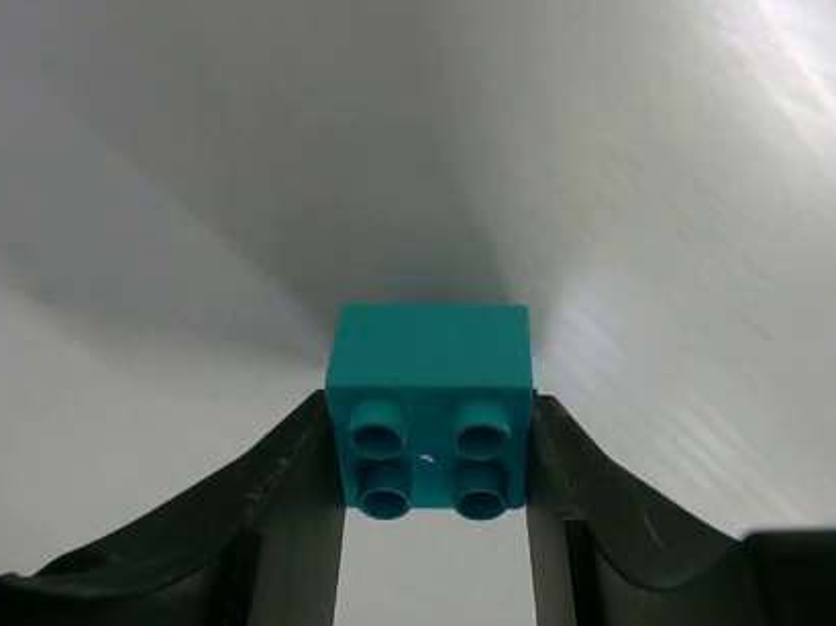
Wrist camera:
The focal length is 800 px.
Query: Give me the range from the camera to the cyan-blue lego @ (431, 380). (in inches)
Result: I'd estimate 4.9 inches.
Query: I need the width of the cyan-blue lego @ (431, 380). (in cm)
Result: Around 3.2 centimetres across.
